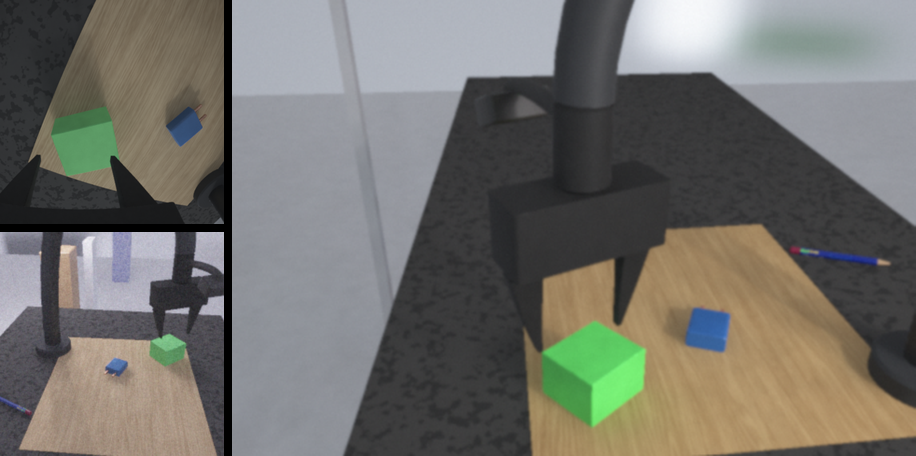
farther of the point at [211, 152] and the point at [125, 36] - The point at [211, 152].
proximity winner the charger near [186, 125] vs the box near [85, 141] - The box.
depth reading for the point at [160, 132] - 10in.
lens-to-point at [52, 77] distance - 8in.
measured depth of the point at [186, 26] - 8in.
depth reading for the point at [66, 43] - 7in.
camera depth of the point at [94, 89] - 8in.
